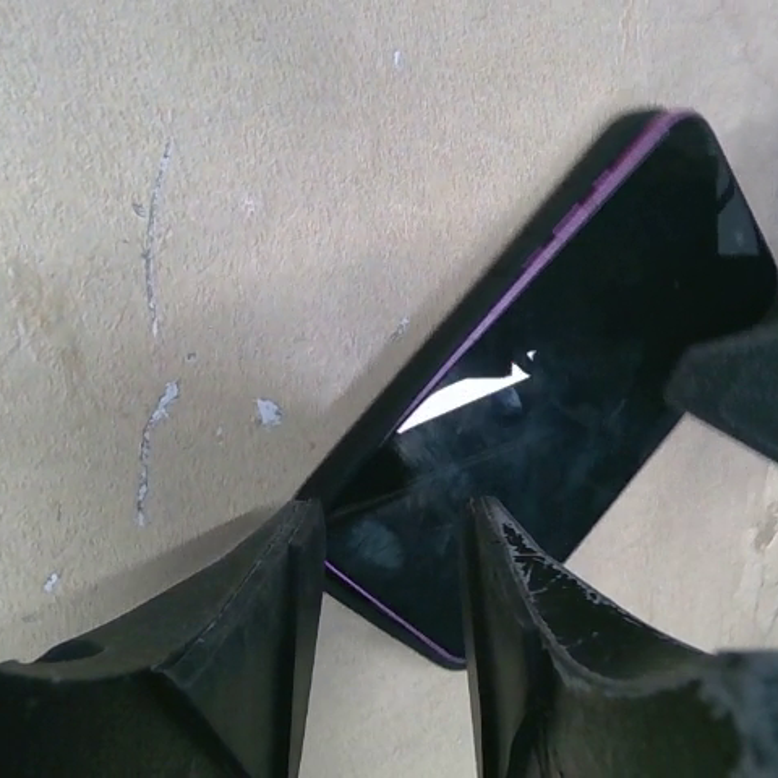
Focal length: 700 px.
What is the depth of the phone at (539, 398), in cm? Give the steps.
Physical span ≈ 15.8 cm
Edges: (356, 612), (732, 174)
Span in the image = √((732 - 356)² + (612 - 174)²) = 577 px
Distance from the camera = focal length · physical span / span in the image = 700 · 15.8 / 577 = 19.2 cm
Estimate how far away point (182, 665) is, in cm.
6.9
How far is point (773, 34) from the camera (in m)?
0.21
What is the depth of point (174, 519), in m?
0.15
